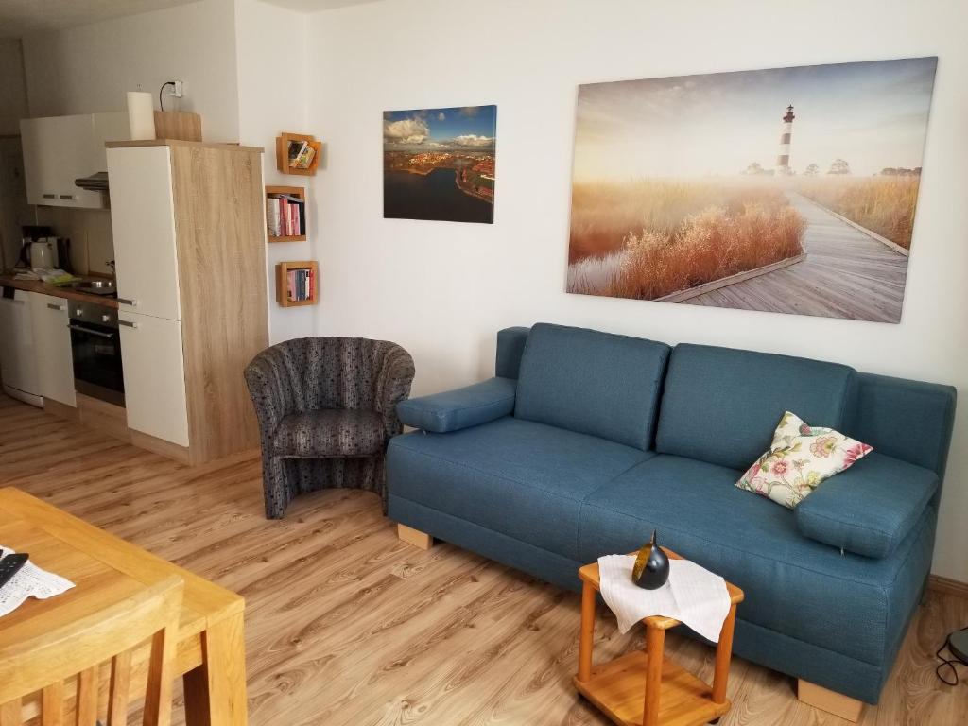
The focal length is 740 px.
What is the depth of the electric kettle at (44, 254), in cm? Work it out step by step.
Edge pixels: (43, 238), (43, 270)
Physical size ≈ 22.6 cm
Size in pixels = 270 - 238 = 32 px
Depth = focal length × physical size / size in pixels = 740 × 22.6 / 32 = 522.6 cm
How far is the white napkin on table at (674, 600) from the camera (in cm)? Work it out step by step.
Edge pixels: (599, 591), (731, 604)
Physical size ≈ 36.3 cm
Size in pixels = √((731 - 599)² + (604 - 591)²) = 133 px
Depth = focal length × physical size / size in pixels = 740 × 36.3 / 133 = 202.0 cm
